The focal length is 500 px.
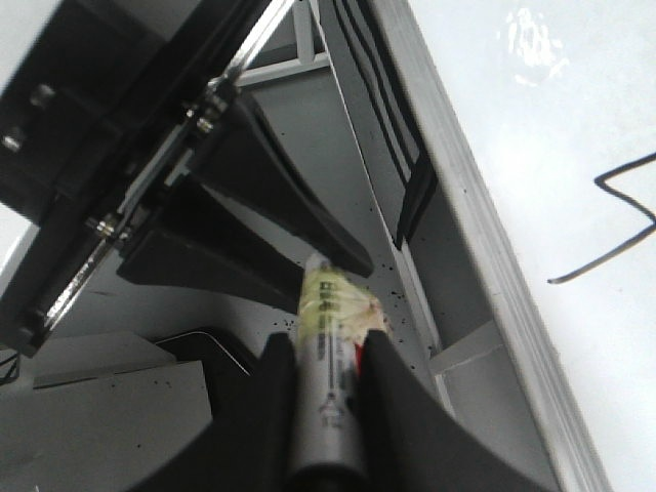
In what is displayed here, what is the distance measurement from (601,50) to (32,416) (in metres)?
0.62

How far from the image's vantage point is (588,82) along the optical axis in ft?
0.72

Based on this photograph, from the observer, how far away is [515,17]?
0.24 m

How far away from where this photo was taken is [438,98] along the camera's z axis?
0.877 ft

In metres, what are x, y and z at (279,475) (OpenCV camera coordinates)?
(-0.008, 0.037, 0.078)

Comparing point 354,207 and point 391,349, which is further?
point 354,207

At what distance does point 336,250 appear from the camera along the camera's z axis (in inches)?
6.50

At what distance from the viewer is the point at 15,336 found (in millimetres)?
167

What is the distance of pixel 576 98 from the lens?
22.1 centimetres

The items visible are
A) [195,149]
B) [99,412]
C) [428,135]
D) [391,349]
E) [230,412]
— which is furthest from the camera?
[99,412]

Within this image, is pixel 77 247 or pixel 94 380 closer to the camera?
pixel 77 247

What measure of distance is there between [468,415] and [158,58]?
557 mm

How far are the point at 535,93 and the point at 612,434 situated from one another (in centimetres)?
15.0

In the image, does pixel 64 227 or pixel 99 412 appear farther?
pixel 99 412

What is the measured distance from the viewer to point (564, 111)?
0.22 meters

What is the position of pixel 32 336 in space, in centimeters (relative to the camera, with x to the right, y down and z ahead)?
(-10.0, 3.4, 16.8)

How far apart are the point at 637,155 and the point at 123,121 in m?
0.19

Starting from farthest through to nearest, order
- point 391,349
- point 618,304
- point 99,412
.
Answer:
point 99,412
point 618,304
point 391,349

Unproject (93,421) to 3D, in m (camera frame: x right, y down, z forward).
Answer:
(-0.285, 0.223, 0.605)

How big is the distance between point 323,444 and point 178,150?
10.1 centimetres

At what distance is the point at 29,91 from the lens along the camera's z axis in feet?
0.40

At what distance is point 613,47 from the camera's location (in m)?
0.21

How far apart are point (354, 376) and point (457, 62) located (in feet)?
0.69
